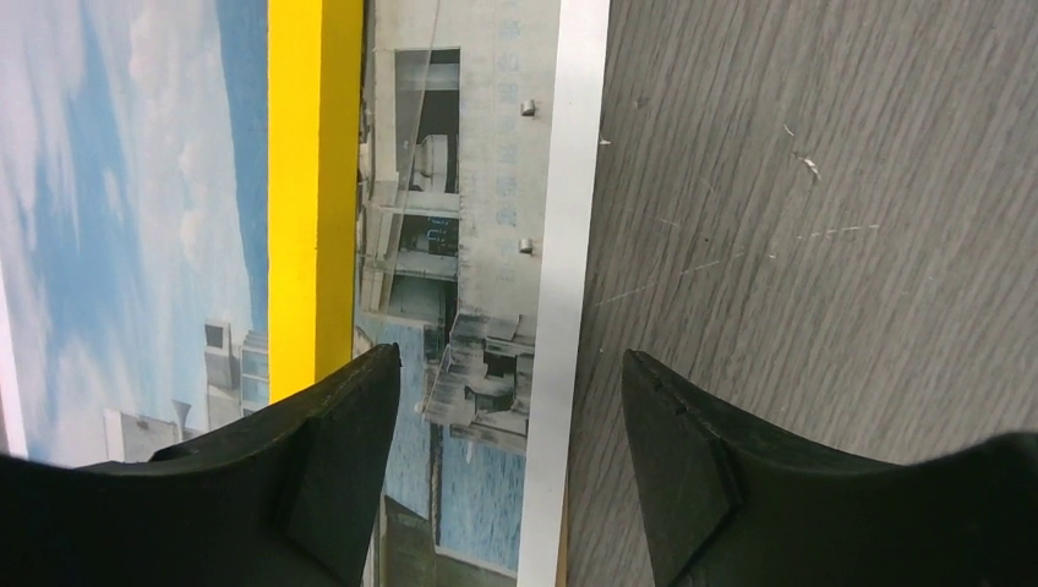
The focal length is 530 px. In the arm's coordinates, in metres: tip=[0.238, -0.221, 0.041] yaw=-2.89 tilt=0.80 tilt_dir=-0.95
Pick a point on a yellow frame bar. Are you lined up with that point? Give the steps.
Yellow frame bar: pixel (315, 42)
Spot straight below the gripper: (534, 343)
Gap right in the picture ≈ -0.058 m
Gap up in the picture ≈ 0.090 m
Picture right, in the arm's axes = (cos(yaw), sin(yaw)) = (cos(-2.89), sin(-2.89)) = (-0.969, -0.249)
Picture up, in the arm's axes = (-sin(yaw), cos(yaw)) = (0.249, -0.969)
Move = gap right × picture right + gap up × picture up = -0.058 × (-0.969, -0.249) + 0.090 × (0.249, -0.969) = (0.079, -0.073) m
Target = tip + move = (0.238, -0.221) + (0.079, -0.073) = (0.317, -0.294) m
Length of the move = √(0.079² + (-0.073)²) = 0.108 m
Lined up (within 0.02 m)? 0.108 ≥ 0.02, so no
